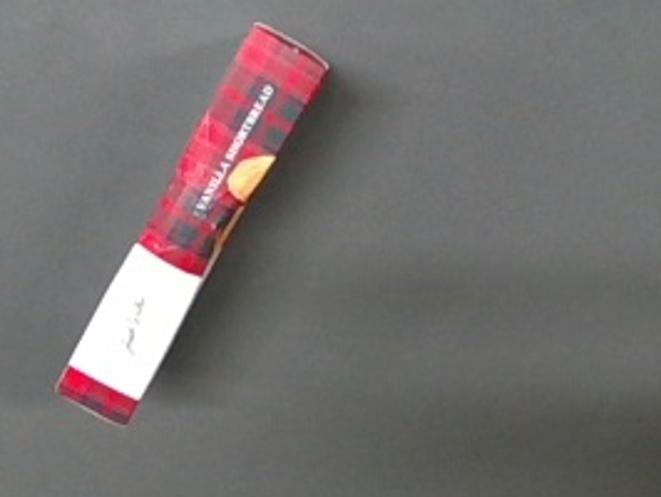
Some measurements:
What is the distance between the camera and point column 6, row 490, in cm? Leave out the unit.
58.4
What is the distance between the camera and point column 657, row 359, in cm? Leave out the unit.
58.9
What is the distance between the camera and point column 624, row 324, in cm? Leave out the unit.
58.4
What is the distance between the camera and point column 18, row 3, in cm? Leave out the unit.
52.6
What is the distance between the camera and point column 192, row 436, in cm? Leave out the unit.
58.2
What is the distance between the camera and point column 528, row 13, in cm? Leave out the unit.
54.2
